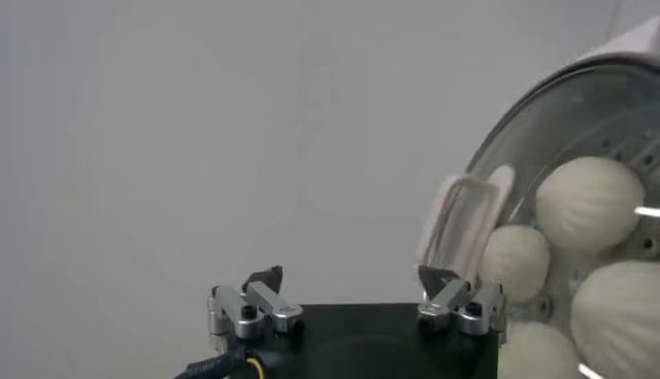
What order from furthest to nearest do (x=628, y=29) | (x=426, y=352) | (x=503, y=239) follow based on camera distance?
(x=628, y=29) → (x=503, y=239) → (x=426, y=352)

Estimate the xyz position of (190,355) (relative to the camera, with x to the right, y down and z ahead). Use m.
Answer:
(-0.241, 0.275, 0.566)

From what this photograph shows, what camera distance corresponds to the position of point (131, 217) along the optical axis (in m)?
0.557

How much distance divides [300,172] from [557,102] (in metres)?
0.379

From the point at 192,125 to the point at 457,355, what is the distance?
21.40 inches

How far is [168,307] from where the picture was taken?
0.561 metres

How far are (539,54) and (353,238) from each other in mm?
459

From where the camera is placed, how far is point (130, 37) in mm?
557

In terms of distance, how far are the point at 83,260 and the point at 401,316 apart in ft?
1.971

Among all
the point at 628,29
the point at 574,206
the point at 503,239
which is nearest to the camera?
the point at 574,206

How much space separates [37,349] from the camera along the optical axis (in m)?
0.558

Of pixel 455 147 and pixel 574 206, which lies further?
pixel 455 147

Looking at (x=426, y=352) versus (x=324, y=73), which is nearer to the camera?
(x=426, y=352)

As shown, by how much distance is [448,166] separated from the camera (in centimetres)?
58.0

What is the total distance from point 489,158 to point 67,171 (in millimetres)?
636

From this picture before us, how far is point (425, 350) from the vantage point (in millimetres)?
132

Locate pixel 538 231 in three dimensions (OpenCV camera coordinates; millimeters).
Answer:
(201, 38, 328)

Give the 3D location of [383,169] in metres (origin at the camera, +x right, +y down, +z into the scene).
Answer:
(0.084, -0.039, 0.575)

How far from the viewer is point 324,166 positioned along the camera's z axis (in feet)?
1.874

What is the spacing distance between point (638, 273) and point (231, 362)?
0.713 feet

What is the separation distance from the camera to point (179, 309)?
562mm

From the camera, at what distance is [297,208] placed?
57.0 cm
